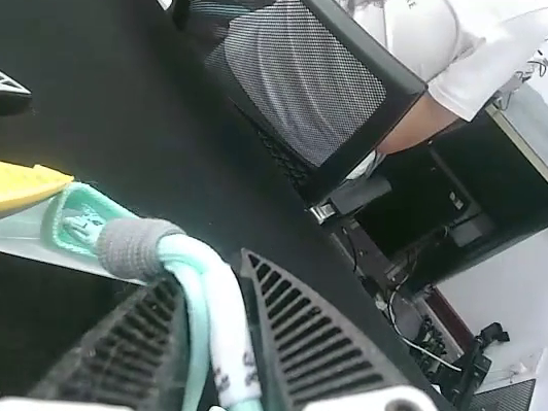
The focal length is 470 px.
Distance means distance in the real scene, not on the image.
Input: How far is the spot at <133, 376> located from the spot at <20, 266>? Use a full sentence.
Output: The real-world distance between the spot at <133, 376> and the spot at <20, 266> is approximately 0.311 m.
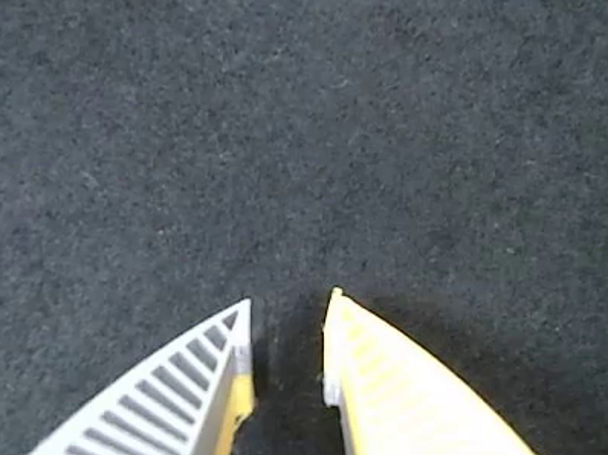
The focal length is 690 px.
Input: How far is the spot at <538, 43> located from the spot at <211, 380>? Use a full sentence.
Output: The real-world distance between the spot at <538, 43> and the spot at <211, 380> is approximately 0.084 m.
